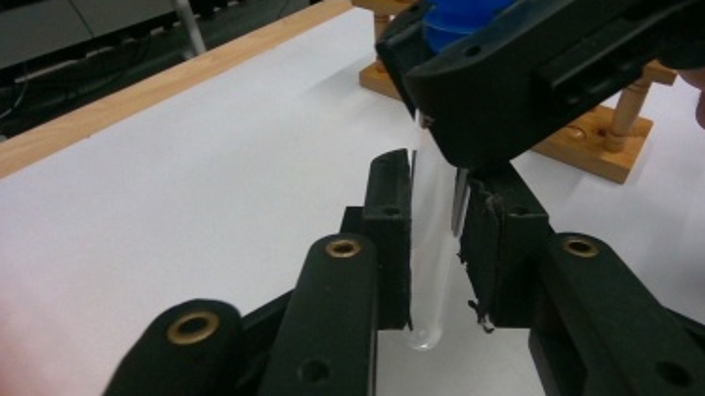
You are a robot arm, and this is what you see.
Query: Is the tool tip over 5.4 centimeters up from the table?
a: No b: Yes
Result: b
